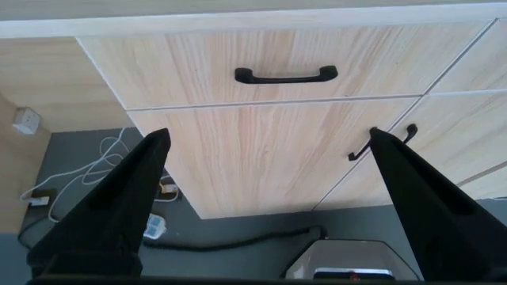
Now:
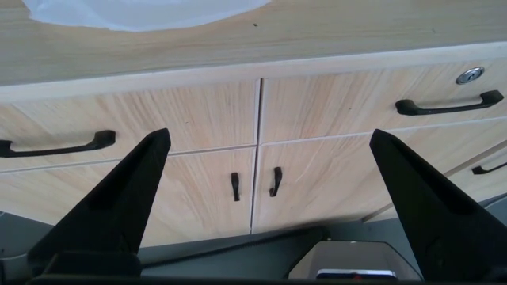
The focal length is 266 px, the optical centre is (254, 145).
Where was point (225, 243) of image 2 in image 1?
[284, 221]
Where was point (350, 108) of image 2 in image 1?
out of view
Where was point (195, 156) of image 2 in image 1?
[366, 104]
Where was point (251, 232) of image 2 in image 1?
[312, 209]
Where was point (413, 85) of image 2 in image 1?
out of view
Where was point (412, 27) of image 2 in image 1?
out of view
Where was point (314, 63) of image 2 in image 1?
out of view
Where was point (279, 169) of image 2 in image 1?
[414, 126]
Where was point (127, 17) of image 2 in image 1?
out of view
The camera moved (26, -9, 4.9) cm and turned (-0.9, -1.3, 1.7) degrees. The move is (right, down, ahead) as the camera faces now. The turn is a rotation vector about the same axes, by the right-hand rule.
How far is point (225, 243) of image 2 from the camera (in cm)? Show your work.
Same point in image 1: (284, 221)
Lens distortion: small
Corrected for the turn = (284, 221) rotated by (0.9, 1.3, -1.7) degrees = (292, 216)
Disparity in x = 292 - 225 = 67 px
Pixels from centre = 292 - 254 = 38 px
Depth = (focal length · move right - pixels from centre · move ahead) / disparity = (266 · 26 - 38 · 4.9) / 67 = (6916 - 186.2) / 67 = 6729.8 / 67 = 100.4 cm
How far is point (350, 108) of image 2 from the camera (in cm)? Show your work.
Same point in image 1: out of view, so can't triangulate
Depth by eye ≈ 29.8 cm
